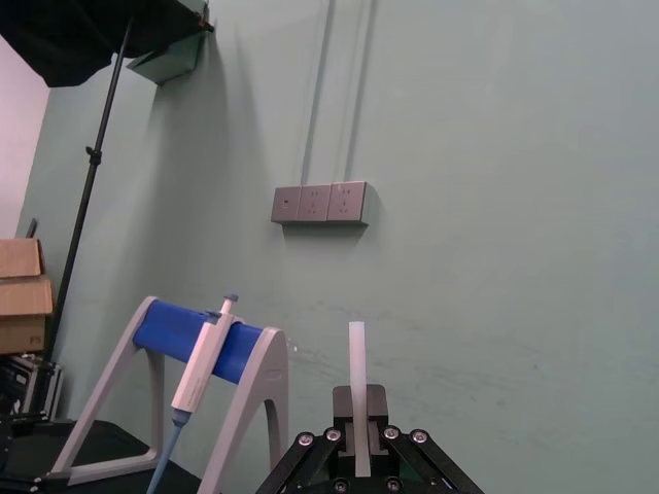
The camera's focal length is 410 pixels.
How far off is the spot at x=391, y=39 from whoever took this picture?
92.1 cm.
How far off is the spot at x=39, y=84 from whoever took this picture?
227.9 cm.
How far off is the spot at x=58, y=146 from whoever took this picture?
209.9 cm.
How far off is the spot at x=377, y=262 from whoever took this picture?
83.6 cm.
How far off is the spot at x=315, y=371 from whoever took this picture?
87.9 cm.
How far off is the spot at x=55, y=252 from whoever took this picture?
188.6 cm.
